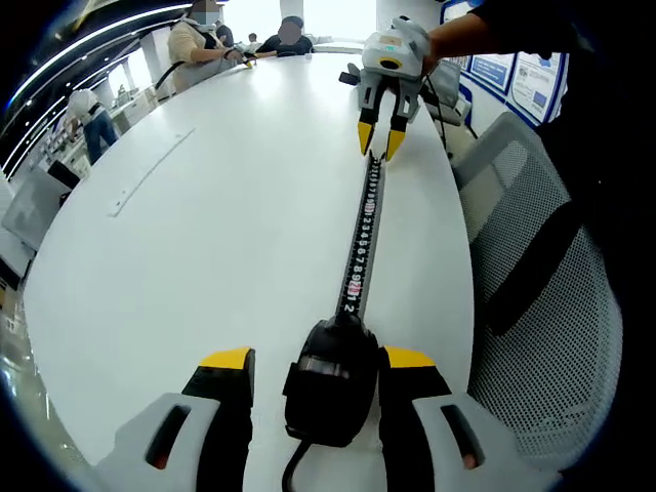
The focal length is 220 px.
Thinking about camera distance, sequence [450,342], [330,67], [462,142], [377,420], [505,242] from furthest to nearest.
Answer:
[462,142] → [330,67] → [505,242] → [450,342] → [377,420]

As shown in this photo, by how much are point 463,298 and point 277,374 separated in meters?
0.206

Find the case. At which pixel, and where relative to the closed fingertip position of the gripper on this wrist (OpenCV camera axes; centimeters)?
[331, 379], offset (-0.1, 0.2, -2.7)

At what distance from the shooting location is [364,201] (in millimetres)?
254

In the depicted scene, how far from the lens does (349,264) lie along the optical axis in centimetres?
21.2

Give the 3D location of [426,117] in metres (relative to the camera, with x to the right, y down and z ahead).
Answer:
(0.263, -0.343, 0.443)

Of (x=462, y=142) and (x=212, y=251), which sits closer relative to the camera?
(x=212, y=251)

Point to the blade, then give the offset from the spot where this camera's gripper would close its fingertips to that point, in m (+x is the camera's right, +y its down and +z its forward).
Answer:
(364,236), offset (0.037, -0.073, 0.111)

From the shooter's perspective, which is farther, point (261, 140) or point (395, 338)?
point (261, 140)

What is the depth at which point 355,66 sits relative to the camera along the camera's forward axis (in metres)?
0.483

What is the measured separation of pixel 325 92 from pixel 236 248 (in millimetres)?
544

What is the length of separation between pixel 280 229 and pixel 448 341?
0.723ft

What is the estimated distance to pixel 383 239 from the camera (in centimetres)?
23.9

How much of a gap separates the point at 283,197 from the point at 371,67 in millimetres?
219

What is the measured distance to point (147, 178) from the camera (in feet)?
1.058

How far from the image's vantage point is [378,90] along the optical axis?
0.241 meters

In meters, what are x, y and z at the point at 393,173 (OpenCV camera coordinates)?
(0.101, -0.114, 0.301)

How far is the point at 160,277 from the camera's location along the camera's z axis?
0.692 feet

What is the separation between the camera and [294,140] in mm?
350
